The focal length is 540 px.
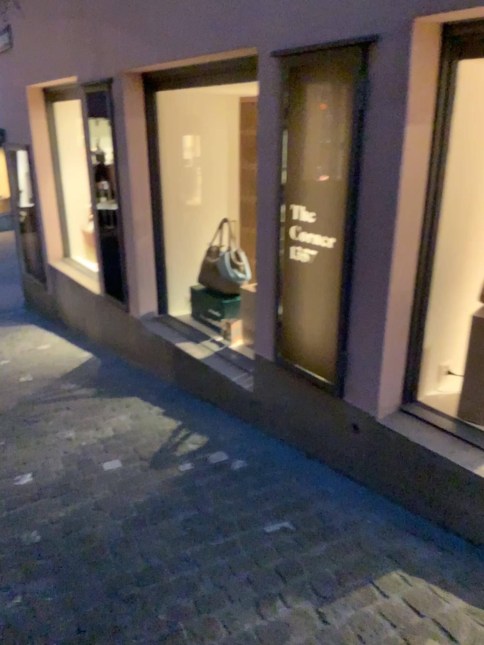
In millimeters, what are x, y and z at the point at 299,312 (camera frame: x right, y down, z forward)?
(271, -14, 2479)

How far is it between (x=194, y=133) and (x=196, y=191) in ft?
1.39

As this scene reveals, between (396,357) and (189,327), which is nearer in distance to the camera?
(396,357)

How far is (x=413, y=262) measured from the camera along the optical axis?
216 cm

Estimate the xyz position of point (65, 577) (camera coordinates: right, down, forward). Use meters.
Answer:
(-0.62, 0.93, 1.92)

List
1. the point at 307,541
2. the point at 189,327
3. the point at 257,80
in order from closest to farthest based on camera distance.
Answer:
the point at 307,541
the point at 257,80
the point at 189,327

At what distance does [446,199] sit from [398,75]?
0.62m

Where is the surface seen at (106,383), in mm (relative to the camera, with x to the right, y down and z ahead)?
(-977, 489, 3908)

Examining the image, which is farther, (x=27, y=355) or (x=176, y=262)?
(x=27, y=355)

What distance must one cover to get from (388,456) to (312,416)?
45 centimetres

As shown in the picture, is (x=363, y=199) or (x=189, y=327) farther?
(x=189, y=327)

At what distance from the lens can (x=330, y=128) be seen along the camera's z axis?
209 centimetres

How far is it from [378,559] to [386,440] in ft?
1.57

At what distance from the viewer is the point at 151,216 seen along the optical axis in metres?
4.00

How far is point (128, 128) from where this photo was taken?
3.73 meters

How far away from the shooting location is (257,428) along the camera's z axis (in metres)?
2.97

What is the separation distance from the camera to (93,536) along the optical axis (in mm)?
2131

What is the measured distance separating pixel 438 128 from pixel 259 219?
0.89 metres

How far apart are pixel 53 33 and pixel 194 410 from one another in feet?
9.99

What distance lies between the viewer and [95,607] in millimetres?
1768

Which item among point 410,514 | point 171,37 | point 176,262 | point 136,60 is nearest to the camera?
point 410,514

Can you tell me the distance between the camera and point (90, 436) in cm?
305

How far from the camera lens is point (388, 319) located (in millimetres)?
2156
